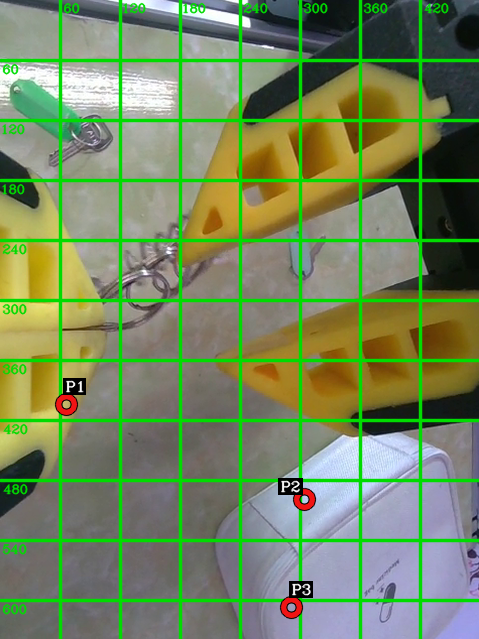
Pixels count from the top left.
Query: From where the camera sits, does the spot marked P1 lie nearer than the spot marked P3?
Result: Yes
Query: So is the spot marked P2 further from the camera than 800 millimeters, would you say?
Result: No
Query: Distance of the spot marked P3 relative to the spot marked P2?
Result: 88 millimeters
